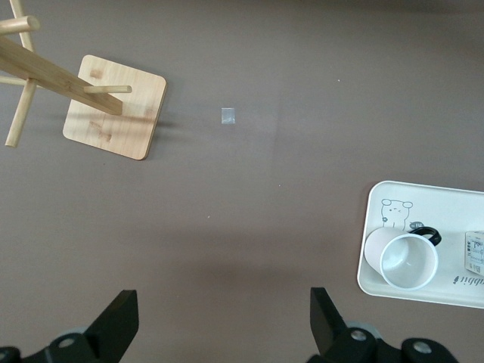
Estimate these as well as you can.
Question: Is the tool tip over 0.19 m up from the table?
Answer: yes

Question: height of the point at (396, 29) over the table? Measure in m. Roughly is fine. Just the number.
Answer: 0.00

